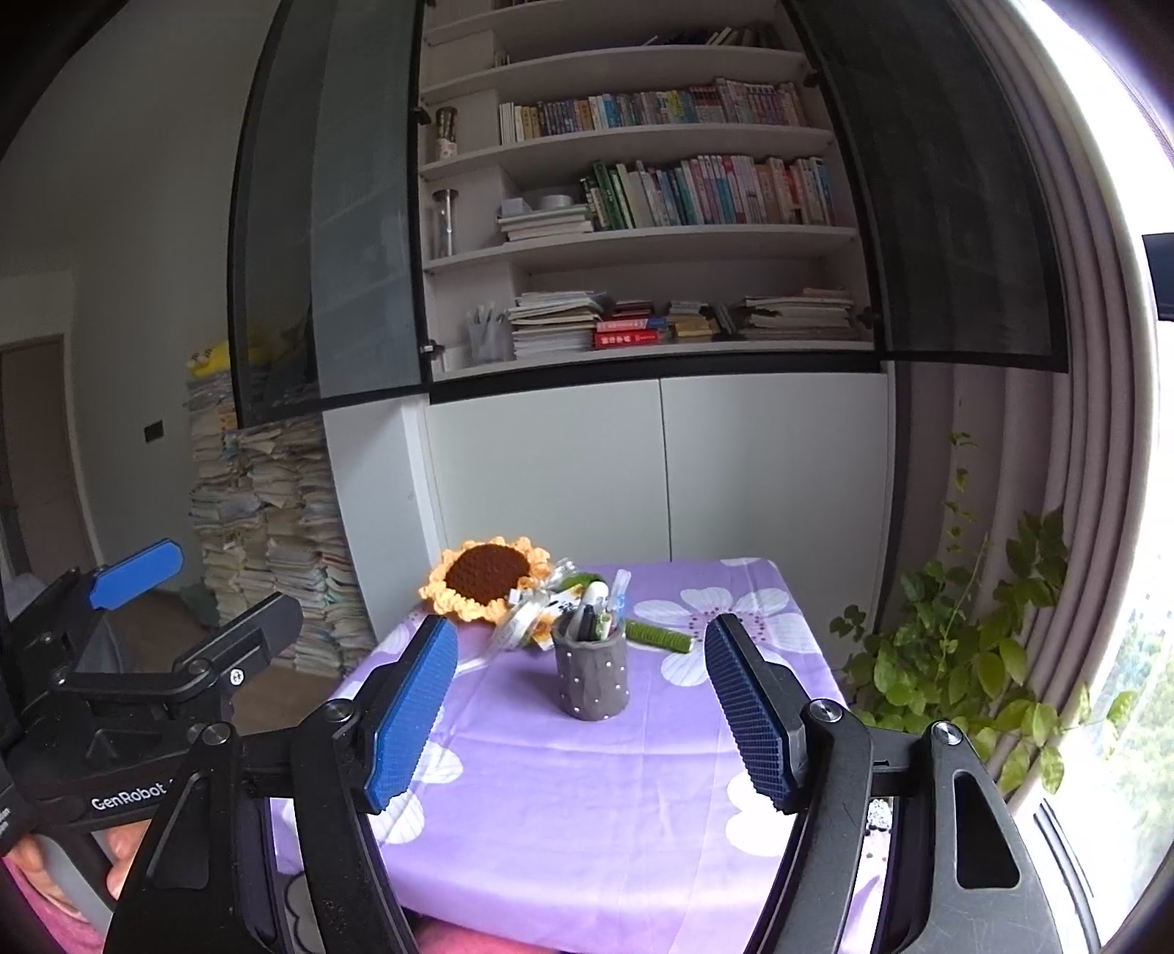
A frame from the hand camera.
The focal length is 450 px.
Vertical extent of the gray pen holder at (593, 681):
0.093 metres
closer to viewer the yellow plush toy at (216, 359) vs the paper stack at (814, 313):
the paper stack
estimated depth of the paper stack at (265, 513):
1.167 metres
